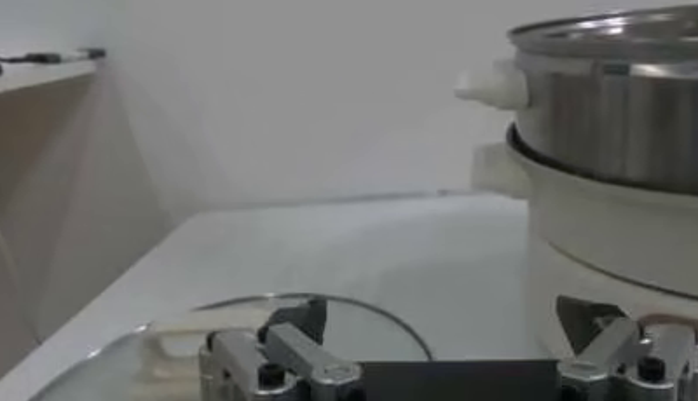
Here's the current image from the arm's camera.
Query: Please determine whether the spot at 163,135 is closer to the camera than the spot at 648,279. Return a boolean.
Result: false
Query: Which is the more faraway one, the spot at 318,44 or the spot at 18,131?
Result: the spot at 18,131
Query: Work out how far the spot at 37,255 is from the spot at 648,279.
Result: around 32.7 inches
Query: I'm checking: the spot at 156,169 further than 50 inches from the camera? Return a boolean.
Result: false
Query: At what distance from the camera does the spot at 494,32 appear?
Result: around 25.6 inches
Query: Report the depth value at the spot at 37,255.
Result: around 34.1 inches
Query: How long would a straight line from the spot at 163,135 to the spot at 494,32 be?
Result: around 17.4 inches
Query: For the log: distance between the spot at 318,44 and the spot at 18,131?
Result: around 16.7 inches
